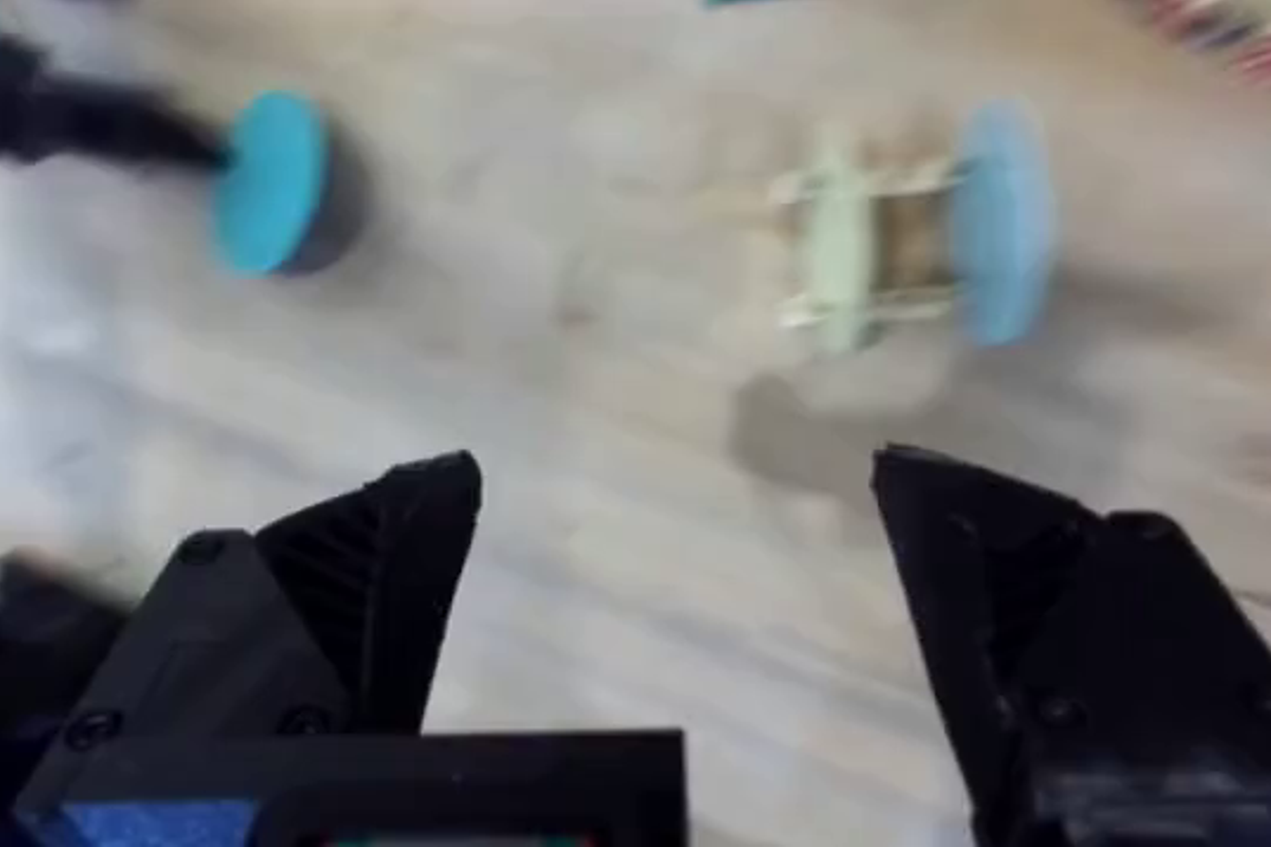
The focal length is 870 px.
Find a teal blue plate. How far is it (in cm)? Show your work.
Pixel: (268, 197)
Opposite edges: (249, 272), (295, 96)
Span in the image = sqrt((295 - 249)**2 + (272 - 96)**2) = 182 px
True span ~ 11.2 cm
Depth = focal length * true span / span in the image = 870 * 11.2 / 182 = 53.5 cm
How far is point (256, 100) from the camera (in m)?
0.533
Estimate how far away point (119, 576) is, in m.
0.597
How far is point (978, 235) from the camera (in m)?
0.431
